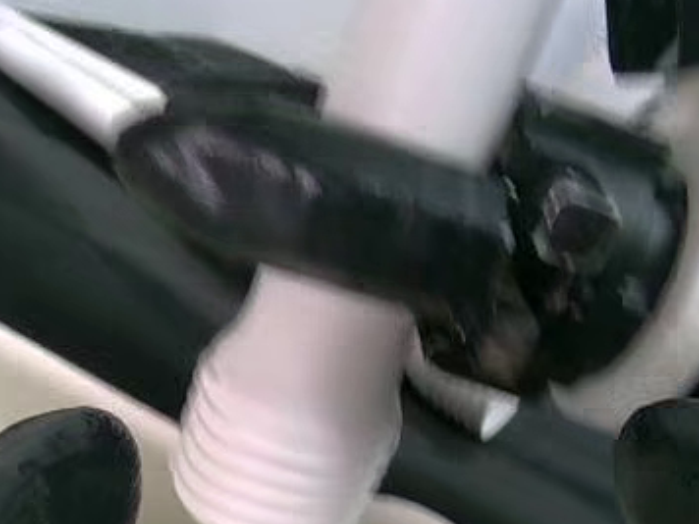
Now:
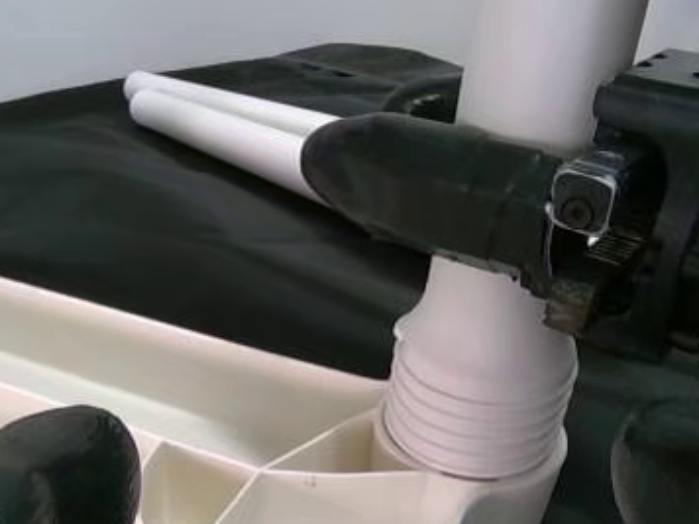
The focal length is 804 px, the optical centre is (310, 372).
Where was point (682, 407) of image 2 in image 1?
on the gripper
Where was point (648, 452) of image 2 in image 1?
on the gripper
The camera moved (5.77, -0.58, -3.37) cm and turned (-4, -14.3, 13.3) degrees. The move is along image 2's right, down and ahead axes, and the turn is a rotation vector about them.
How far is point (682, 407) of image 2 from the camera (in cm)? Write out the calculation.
Match in image 1: it moves with the camera, so can't triangulate
Estimated depth ≈ 9.2 cm
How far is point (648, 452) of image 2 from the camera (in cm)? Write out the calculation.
Match in image 1: it moves with the camera, so can't triangulate
Estimated depth ≈ 9.3 cm
